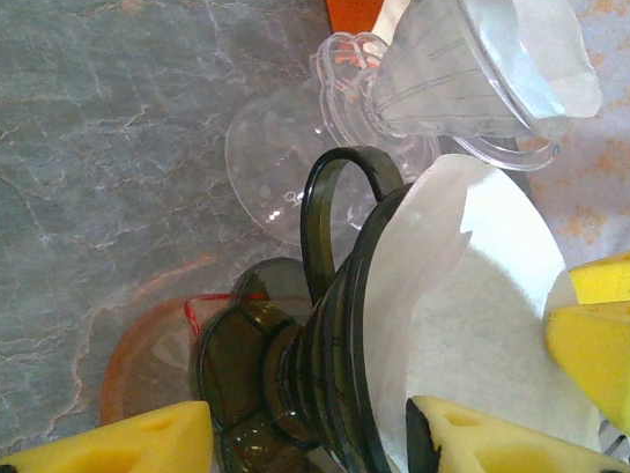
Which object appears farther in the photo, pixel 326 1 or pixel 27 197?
pixel 326 1

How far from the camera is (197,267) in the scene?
260 millimetres

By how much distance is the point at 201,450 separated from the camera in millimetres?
85

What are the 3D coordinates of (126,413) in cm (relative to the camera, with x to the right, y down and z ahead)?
(-8.8, 8.2, 20.5)

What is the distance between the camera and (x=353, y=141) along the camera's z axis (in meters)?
0.228

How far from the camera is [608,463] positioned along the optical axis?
0.064m

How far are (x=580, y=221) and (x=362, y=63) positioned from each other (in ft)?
1.814

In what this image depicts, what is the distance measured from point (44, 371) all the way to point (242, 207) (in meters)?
0.147

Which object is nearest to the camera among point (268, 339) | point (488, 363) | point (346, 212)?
point (488, 363)

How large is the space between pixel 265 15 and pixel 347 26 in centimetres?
8.1

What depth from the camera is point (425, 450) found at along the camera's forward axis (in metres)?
0.077

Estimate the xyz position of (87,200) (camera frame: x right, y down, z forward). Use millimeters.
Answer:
(-117, -18, 229)

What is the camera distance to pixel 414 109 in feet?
0.704

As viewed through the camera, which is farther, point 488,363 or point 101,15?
point 101,15

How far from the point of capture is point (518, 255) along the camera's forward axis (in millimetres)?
148

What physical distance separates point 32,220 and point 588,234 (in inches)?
26.91

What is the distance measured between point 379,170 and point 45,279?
165 mm

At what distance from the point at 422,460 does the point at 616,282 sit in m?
0.149

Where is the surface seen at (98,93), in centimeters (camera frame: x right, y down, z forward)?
(-12.1, -8.0, 25.2)

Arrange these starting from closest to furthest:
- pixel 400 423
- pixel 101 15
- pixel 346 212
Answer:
pixel 400 423, pixel 101 15, pixel 346 212

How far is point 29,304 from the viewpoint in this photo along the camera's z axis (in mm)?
198

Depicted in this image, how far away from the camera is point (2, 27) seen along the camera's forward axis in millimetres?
227

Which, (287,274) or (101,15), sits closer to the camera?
(287,274)
